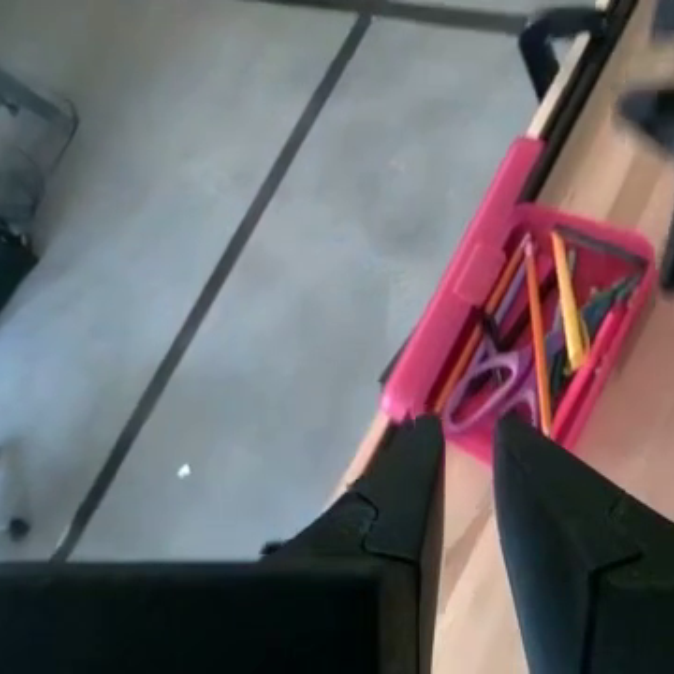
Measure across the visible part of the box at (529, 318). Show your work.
Actual span ≈ 22.5 cm
Edge pixels: (458, 449), (585, 217)
Span in the image = √((585 − 458)² + (449 − 217)²) = 264 px
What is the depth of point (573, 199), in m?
0.56
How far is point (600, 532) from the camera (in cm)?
6.5
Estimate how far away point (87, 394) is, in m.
2.02
